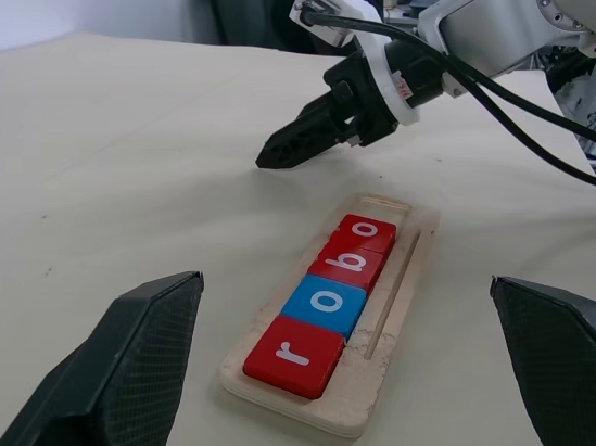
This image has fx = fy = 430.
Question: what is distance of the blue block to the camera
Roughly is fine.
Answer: 206 mm

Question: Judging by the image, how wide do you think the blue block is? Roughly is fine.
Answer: 35 mm

